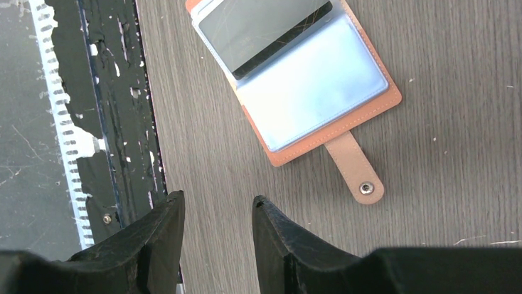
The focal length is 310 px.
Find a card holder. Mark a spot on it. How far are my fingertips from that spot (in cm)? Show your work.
Where the fingertips would meet: pixel (217, 201), depth: about 14.9 cm
Card holder: pixel (296, 124), depth: about 23.6 cm
Ahead = object depth - fingertip depth = 23.6 - 14.9 = 8.7 cm
Right of the fingertips: about 5.9 cm
Down from the fingertips: about -4.8 cm
Total distance = sqrt(ahead^2 + right^2 + down^2) = sqrt(8.7^2 + 5.9^2 + (-4.8)^2) = 11.6 cm
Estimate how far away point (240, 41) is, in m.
0.234
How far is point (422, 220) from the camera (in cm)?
22.8
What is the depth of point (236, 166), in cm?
27.4
